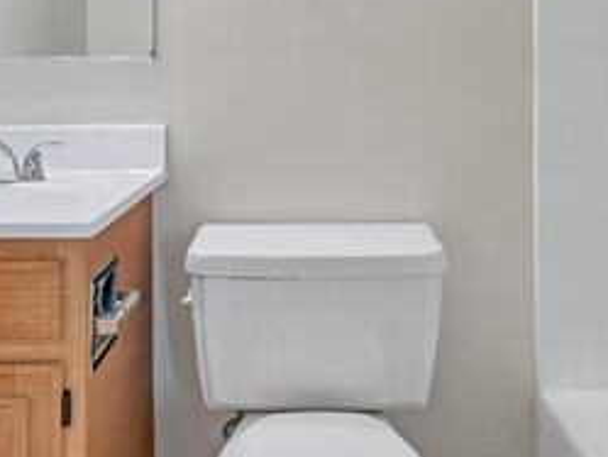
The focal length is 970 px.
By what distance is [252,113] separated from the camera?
7.06 feet

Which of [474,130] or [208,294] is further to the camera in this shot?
[474,130]

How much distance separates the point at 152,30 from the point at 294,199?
1.60 ft

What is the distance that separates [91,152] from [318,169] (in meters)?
0.50

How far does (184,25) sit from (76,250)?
849 millimetres

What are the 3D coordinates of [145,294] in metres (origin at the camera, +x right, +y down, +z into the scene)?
(-0.35, 0.14, 2.11)

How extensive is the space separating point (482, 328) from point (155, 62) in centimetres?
95

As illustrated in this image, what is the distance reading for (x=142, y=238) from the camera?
6.75 ft

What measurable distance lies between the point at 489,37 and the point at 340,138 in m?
0.40

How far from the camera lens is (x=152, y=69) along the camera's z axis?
2146mm

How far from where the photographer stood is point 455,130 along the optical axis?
7.08 ft

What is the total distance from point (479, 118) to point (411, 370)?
0.62 m

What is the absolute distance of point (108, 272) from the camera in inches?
65.6

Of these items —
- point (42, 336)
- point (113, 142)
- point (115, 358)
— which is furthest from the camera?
point (113, 142)

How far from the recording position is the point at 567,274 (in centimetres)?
217

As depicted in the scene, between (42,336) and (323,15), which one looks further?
(323,15)

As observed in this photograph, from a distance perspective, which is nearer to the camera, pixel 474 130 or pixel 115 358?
pixel 115 358

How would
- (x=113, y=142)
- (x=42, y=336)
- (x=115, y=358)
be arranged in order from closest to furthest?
1. (x=42, y=336)
2. (x=115, y=358)
3. (x=113, y=142)

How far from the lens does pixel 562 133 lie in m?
2.14

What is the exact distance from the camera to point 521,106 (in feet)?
7.07

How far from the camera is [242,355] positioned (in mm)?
1851

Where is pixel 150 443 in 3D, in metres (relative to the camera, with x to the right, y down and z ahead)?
(-0.34, 0.47, 2.16)

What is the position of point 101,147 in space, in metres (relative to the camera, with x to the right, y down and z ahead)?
(-0.45, -0.18, 2.13)
